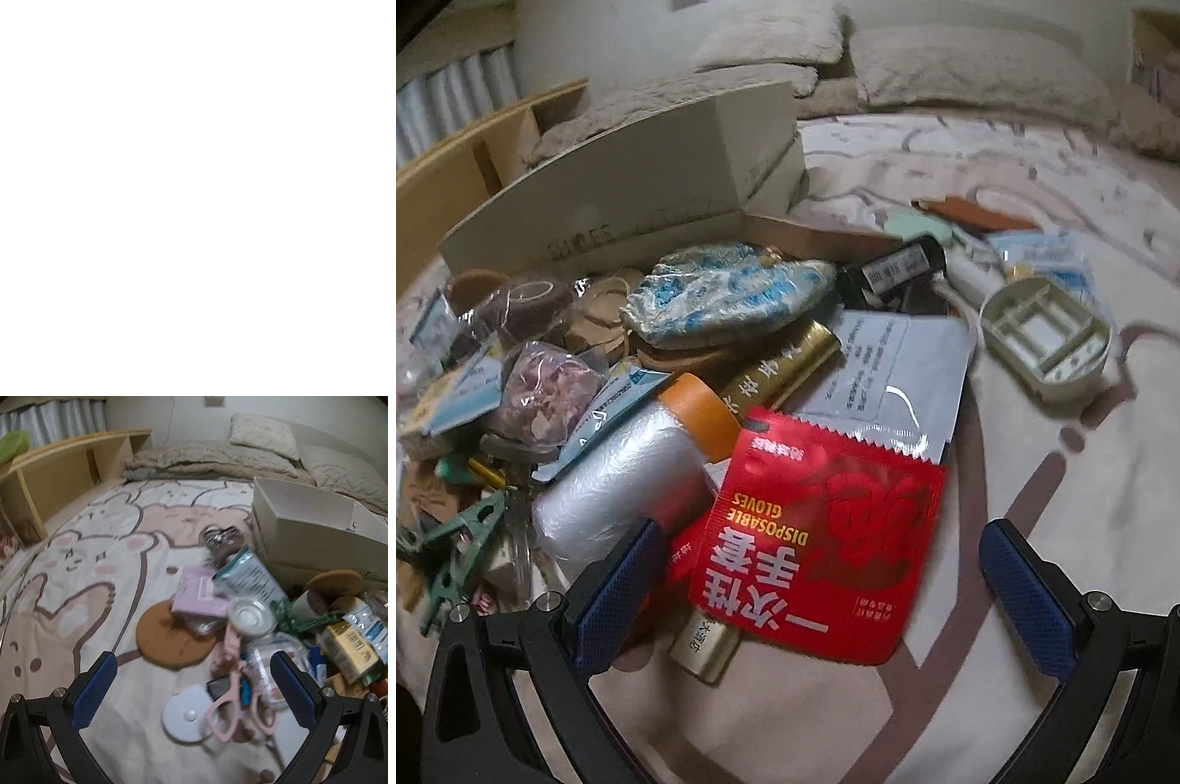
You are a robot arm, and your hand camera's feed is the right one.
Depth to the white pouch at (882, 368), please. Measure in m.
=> 0.135 meters
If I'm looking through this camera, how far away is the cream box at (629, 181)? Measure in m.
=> 0.180 meters
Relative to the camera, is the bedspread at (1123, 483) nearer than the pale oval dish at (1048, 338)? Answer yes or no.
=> yes
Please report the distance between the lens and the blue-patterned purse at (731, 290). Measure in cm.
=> 15.3 centimeters
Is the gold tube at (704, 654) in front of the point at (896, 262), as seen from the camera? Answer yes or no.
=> yes
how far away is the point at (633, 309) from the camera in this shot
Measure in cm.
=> 17.5 centimeters
